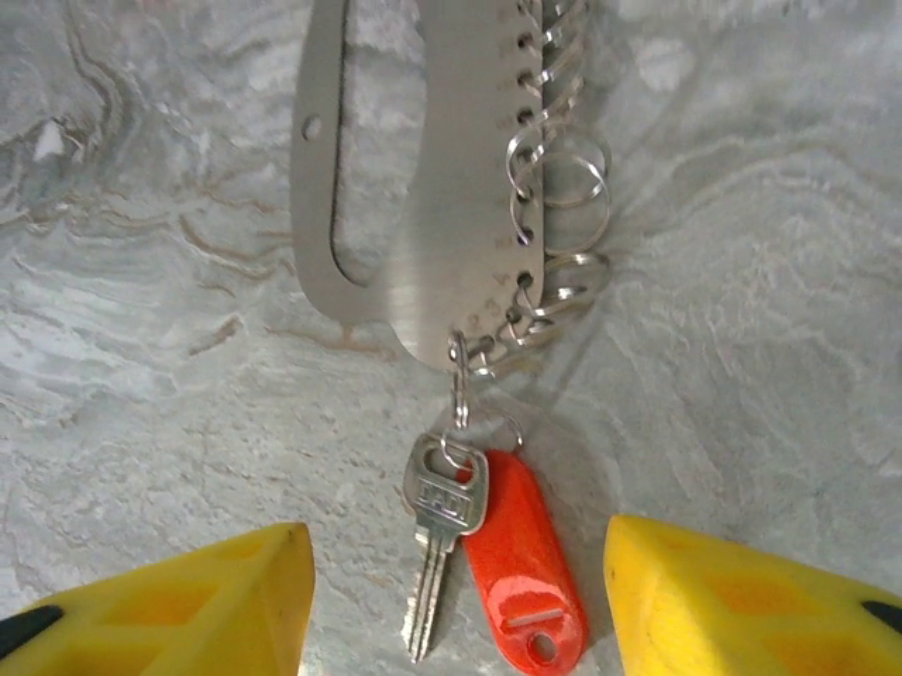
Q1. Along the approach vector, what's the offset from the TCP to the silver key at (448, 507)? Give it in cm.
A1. 3.0 cm forward.

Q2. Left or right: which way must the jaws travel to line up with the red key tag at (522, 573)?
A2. That's right.

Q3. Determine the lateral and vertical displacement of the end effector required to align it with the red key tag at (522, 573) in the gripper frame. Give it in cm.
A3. Go 1.4 cm right and 2.4 cm down.

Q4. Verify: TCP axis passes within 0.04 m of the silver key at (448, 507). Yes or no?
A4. Yes

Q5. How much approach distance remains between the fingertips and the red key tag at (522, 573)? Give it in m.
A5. Estimated 0.015 m.

